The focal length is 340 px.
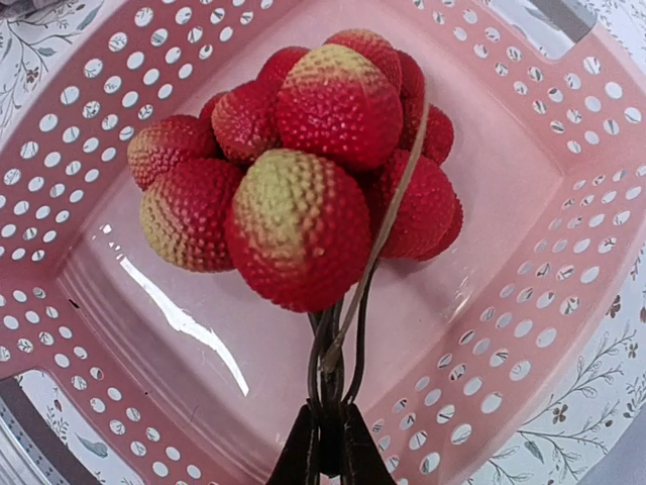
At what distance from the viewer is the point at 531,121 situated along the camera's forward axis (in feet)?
0.537

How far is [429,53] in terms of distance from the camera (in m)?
0.175

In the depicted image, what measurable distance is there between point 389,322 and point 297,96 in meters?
0.120

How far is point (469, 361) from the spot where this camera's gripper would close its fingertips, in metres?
0.071

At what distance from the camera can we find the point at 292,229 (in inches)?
3.02

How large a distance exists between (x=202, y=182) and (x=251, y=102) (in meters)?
0.031

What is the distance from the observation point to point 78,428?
16.8cm

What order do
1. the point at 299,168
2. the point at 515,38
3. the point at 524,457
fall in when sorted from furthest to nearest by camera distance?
the point at 524,457
the point at 515,38
the point at 299,168

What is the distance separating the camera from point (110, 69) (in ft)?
0.375

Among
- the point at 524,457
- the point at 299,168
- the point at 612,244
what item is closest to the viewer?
the point at 299,168

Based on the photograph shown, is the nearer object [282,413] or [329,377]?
[329,377]

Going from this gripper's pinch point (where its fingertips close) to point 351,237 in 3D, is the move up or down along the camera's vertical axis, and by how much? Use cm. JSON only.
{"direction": "up", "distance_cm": 5.3}

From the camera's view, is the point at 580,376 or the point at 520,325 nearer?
the point at 520,325

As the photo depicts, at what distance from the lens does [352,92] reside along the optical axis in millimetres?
84

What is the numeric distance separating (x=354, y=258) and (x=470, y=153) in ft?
0.406

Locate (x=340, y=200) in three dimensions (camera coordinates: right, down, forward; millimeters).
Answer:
(4, -9, 80)

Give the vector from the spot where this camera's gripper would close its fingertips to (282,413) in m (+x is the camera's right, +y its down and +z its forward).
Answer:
(-0.024, 0.039, 0.072)

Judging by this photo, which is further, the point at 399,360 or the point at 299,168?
the point at 399,360

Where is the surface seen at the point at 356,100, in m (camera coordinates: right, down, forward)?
(0.008, -0.036, 0.084)

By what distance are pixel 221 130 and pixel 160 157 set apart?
0.95 inches

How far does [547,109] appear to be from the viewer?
0.148 meters

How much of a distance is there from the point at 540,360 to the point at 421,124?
0.093m

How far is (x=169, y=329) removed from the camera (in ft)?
0.551

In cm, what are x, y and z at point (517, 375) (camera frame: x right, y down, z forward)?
(6.6, 4.6, 9.9)

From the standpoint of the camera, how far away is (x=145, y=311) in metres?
0.169

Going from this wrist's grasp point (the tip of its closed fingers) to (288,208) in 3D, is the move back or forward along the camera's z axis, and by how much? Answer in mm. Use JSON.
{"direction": "back", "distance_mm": 17}

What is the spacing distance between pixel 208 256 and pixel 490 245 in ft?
0.464
